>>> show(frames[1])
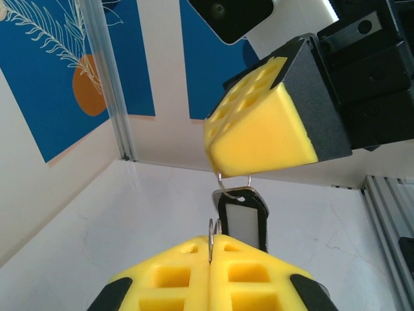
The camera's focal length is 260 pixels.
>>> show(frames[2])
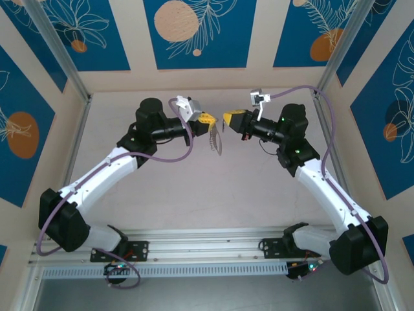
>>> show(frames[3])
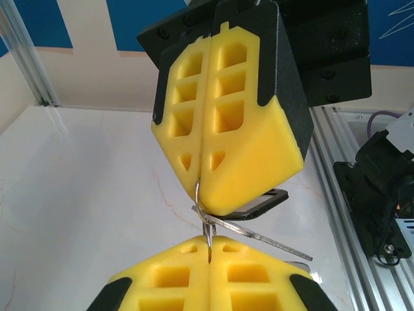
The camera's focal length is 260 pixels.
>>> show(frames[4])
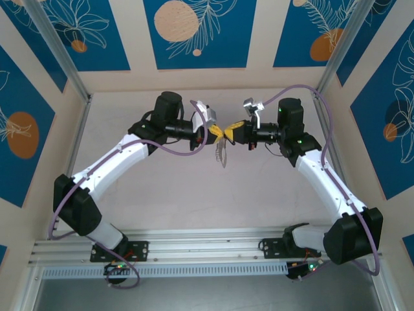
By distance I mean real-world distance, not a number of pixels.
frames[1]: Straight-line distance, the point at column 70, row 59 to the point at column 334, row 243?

~28.5 in.

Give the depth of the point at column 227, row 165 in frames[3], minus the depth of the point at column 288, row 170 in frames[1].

-26.0 in.

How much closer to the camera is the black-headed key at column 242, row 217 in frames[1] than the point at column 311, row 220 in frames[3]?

13.0 in.

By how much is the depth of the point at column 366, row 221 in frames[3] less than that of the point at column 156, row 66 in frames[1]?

10.3 in.

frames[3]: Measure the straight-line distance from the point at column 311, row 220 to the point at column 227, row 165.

~16.5 in.

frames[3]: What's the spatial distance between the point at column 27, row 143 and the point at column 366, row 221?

~27.6 in.

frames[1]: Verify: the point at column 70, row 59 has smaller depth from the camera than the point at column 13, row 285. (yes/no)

No.

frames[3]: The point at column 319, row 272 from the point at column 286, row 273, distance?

~14.8 in.

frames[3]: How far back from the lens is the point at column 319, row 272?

~14.9 in.

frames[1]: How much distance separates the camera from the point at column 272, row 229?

~21.4 in.

